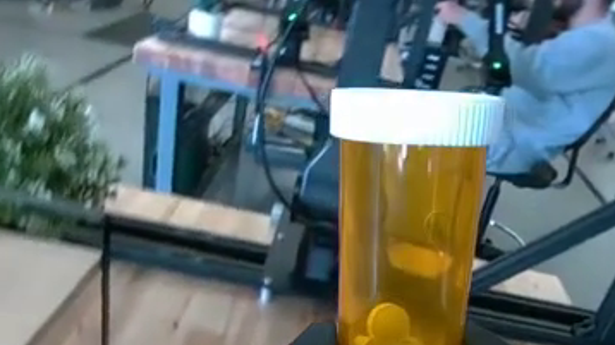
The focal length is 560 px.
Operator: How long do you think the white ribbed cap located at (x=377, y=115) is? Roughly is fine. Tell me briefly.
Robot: I'd put the white ribbed cap located at (x=377, y=115) at 3 cm.
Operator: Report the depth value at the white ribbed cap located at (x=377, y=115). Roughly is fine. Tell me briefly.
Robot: Looks like 8 cm.
